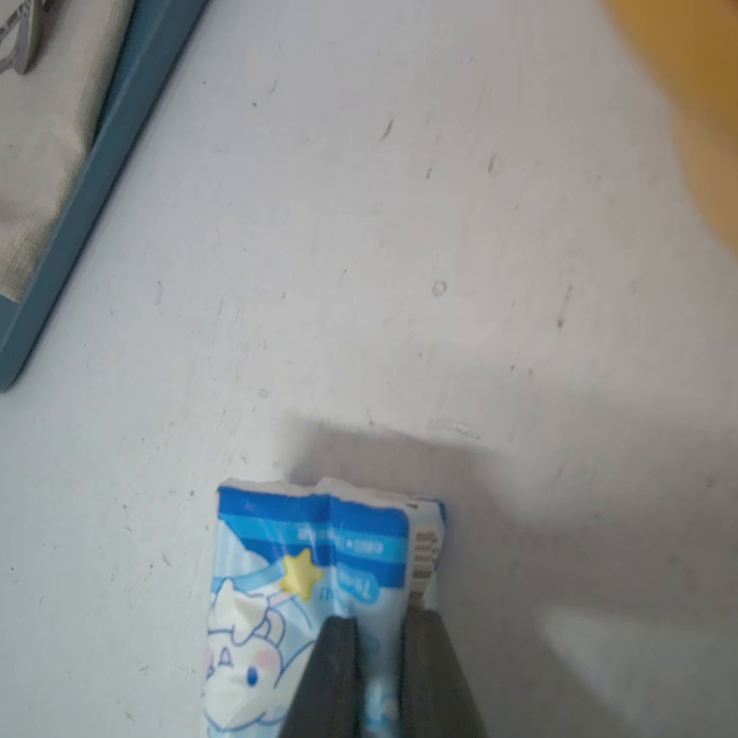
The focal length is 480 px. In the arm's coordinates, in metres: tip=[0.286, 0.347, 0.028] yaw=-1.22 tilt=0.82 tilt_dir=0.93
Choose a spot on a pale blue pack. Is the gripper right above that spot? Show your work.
Pale blue pack: at (326, 549)
Where the gripper would land: (361, 629)
Gap right in the image ≈ -0.004 m
Gap up in the image ≈ 0.014 m
Image right, in the arm's axes = (cos(yaw), sin(yaw)) = (cos(-1.22), sin(-1.22)) = (0.344, -0.939)
Image up, in the arm's axes = (-sin(yaw), cos(yaw)) = (0.939, 0.344)
Move = gap right * image right + gap up * image up = -0.004 * (0.344, -0.939) + 0.014 * (0.939, 0.344) = (0.012, 0.009) m
New position = tip + move = (0.286, 0.347) + (0.012, 0.009) = (0.298, 0.356) m
Distance to move = sqrt(0.012^2 + 0.009^2) = 0.015 m
Lined up (within 0.02 m)? 0.015 < 0.02, so yes
